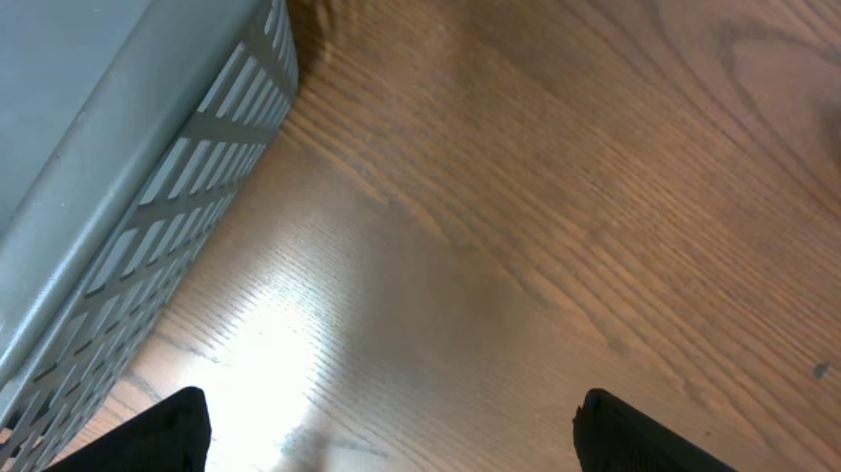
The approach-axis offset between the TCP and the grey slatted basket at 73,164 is 4 cm.
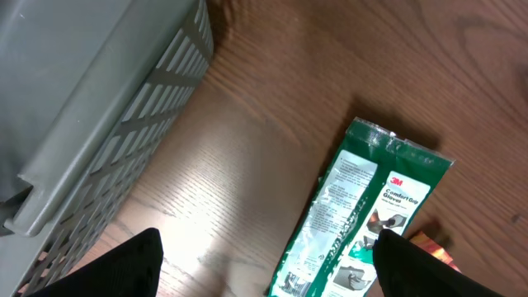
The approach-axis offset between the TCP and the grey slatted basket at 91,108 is 6 cm.
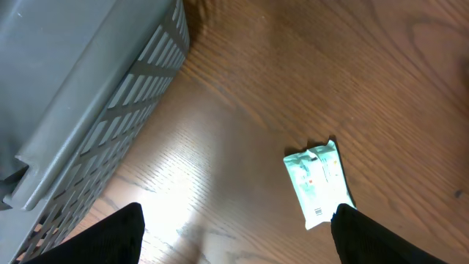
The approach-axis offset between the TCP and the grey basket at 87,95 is 4 cm.
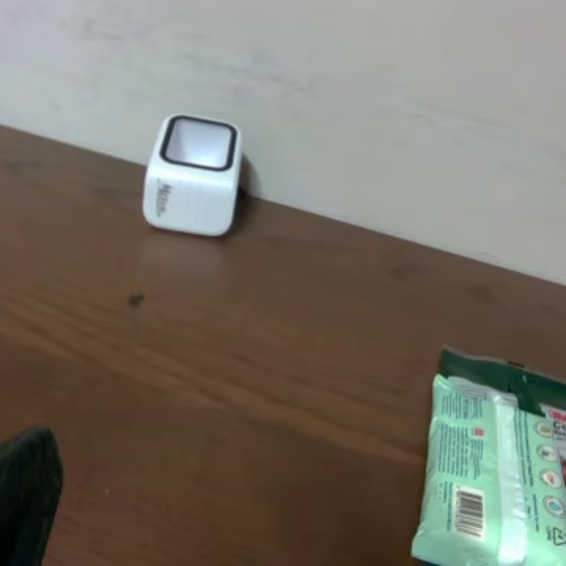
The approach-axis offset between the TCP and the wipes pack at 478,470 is 15 cm.
